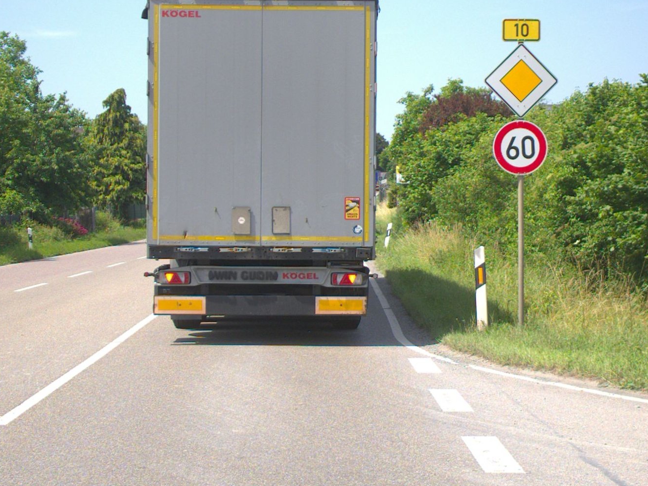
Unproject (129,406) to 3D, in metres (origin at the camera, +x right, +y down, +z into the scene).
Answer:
(-1.52, 1.27, 13.11)

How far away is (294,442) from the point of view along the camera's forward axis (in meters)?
11.3

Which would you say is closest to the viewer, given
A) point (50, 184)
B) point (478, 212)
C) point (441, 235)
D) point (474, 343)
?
point (474, 343)

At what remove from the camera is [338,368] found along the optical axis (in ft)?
53.2

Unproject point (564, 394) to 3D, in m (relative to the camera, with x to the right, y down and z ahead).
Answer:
(2.02, 1.26, 14.10)

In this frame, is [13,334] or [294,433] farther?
[13,334]

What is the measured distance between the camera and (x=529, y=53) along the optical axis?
2046cm

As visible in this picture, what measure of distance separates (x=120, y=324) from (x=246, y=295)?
3199 millimetres

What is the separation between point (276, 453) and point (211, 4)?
8.45 meters

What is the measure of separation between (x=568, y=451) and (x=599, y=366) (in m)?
4.44

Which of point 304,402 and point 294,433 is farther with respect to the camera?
point 304,402

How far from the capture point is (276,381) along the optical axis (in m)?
14.9

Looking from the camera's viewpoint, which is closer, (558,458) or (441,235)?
(558,458)

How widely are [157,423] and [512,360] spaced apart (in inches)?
214

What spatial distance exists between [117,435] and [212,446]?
803mm

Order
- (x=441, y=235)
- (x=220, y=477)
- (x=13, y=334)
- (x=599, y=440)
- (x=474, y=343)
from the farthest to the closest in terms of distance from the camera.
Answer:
(x=441, y=235), (x=13, y=334), (x=474, y=343), (x=599, y=440), (x=220, y=477)

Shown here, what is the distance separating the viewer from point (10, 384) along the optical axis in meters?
14.5

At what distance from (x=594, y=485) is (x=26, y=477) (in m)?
3.22

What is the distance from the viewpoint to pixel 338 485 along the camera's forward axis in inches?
370

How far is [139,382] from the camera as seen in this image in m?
14.8

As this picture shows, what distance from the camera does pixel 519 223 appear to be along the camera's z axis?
136 ft

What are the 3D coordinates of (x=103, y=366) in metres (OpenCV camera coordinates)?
(-2.13, 1.18, 16.18)

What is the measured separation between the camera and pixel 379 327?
2153cm
